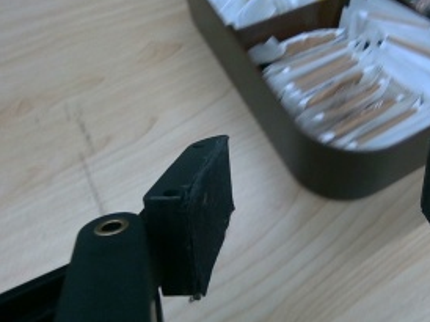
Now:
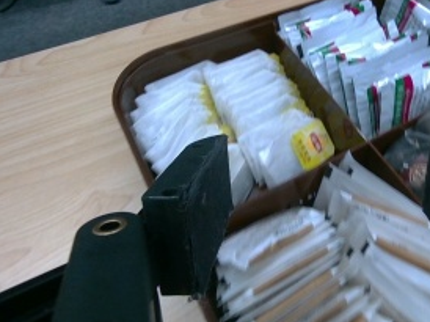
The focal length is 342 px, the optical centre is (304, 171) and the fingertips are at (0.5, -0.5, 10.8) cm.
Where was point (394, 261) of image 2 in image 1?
[403, 49]
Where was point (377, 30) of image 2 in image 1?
out of view
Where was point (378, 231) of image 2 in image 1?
[390, 32]
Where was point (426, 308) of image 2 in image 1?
[427, 80]
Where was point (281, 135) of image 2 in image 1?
out of view
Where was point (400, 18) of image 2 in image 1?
out of view
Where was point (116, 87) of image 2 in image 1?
out of view
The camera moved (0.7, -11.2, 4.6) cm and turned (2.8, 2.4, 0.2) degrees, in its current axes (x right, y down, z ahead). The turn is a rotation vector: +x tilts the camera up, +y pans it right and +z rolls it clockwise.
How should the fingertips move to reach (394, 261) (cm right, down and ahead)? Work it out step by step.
Match in image 1: (403, 49)
Lens distortion: small
Corrected for the turn = (403, 49) rotated by (-2.8, -2.4, -0.2) degrees = (386, 68)
Disparity in y = 68 - 261 = -193 px
Pixels from centre = 68 - 171 = -103 px
Depth = (focal length * move down - pixels from centre * move ahead) / disparity = (342 * (-11.2) - (-103) * 4.6) / (-193) = (-3830.4 - (-473.8)) / (-193) = -3356.6 / (-193) = 17.4 cm
Right of the camera = (x - centre x) * depth / focal length = (394 - 304) * 17.4 / 342 = 4.6 cm
Down from the camera = (y - centre y) * depth / focal length = (261 - 171) * 17.4 / 342 = 4.6 cm
Offset = (right, down, depth) - fingertips = (4.6, 4.6, 17.4) - (0.5, -0.5, 10.8) = (4.1, 5.1, 6.6) cm
Between the fingers? no
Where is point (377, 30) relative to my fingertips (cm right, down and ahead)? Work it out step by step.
Match in image 1: out of view, so can't triangulate
Estimated depth ≈ 26.3 cm
Right of the camera = (x - centre x) * depth / focal length = (377 - 304) * 26.3 / 342 = 5.6 cm
Down from the camera = (y - centre y) * depth / focal length = (30 - 171) * 26.3 / 342 = -10.8 cm
Offset = (right, down, depth) - fingertips = (5.6, -10.8, 26.3) - (0.5, -0.5, 10.8) = (5.1, -10.3, 15.5) cm
Between the fingers? no
